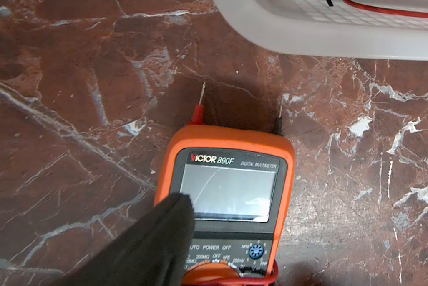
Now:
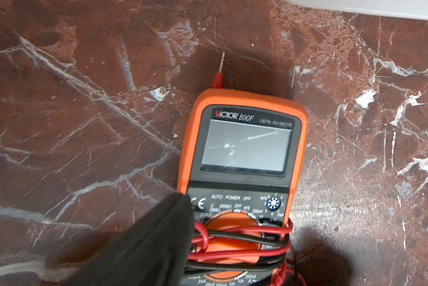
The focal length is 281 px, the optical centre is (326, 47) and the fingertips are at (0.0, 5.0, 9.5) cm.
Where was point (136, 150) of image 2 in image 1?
[110, 188]
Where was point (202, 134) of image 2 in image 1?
[176, 180]
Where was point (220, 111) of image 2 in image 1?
[196, 154]
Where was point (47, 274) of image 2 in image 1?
out of view
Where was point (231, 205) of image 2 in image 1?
[209, 256]
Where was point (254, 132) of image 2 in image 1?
[234, 176]
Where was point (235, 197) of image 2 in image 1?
[214, 247]
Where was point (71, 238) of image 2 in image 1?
[40, 284]
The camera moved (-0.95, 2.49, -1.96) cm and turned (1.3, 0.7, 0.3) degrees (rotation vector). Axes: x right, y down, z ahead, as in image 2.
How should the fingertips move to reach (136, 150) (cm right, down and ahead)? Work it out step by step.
In image 1: (110, 188)
Lens distortion: small
Corrected for the turn = (110, 188) rotated by (-1.3, -0.7, -0.3) degrees = (103, 199)
Disparity in y = 199 − 150 = 49 px
Pixels from centre = 199 − 47 = 152 px
Depth = (focal length × move down − pixels from centre × move ahead) ÷ disparity = (281 × 2.49 − 152 × (-1.96)) ÷ 49 = (699.69 − (-297.92)) ÷ 49 = 997.61 ÷ 49 = 20.4 cm
Right of the camera ≈ -13.8 cm
Down from the camera ≈ 7.0 cm
Offset = (right, down, depth) − fingertips = (-13.8, 7.0, 20.4) − (0.0, 5.0, 9.5) = (-13.8, 2.0, 10.9) cm
Between the fingers? no
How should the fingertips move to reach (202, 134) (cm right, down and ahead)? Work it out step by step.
In image 1: (176, 180)
Lens distortion: small
Corrected for the turn = (176, 180) rotated by (-1.3, -0.7, -0.3) degrees = (171, 190)
Disparity in y = 190 − 134 = 56 px
Pixels from centre = 190 − 47 = 143 px
Depth = (focal length × move down − pixels from centre × move ahead) ÷ disparity = (281 × 2.49 − 143 × (-1.96)) ÷ 56 = (699.69 − (-280.28)) ÷ 56 = 979.97 ÷ 56 = 17.5 cm
Right of the camera ≈ -7.7 cm
Down from the camera ≈ 5.1 cm
Offset = (right, down, depth) − fingertips = (-7.7, 5.1, 17.5) − (0.0, 5.0, 9.5) = (-7.7, 0.1, 8.0) cm
Between the fingers? no
